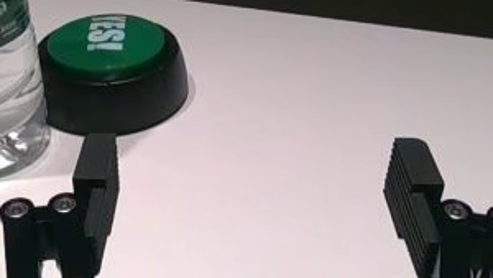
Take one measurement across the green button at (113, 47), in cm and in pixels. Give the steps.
True size ≈ 6.2 cm
Edges: (48, 47), (161, 47)
Size in the image = 161 - 48 = 113 px
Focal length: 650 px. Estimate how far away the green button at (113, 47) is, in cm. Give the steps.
Depth = focal length · true size / size in the image = 650 · 6.2 / 113 = 35.7 cm
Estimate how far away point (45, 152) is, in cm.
33.0
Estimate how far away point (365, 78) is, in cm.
39.3
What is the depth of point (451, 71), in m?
0.399
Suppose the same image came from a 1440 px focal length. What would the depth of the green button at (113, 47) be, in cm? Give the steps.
Depth = focal length · true size / size in the image = 1440 · 6.2 / 113 = 79.0 cm
